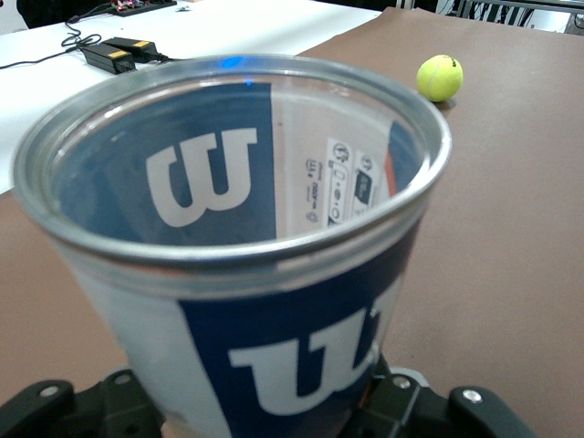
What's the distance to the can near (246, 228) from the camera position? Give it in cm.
15.7 centimeters.
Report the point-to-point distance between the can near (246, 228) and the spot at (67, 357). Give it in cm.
18.9 centimeters.
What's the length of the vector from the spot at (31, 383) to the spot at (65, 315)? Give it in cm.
5.2 centimeters.
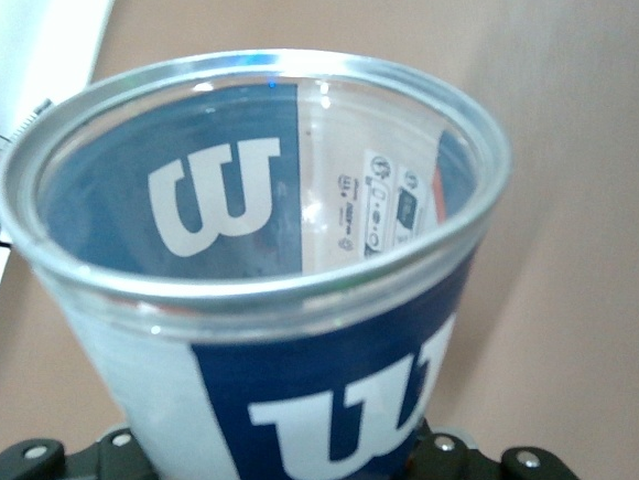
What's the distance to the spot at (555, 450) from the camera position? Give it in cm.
25.6 centimeters.
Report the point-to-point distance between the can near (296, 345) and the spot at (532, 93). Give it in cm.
27.6 centimeters.
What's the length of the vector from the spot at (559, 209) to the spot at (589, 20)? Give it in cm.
11.6 centimeters.
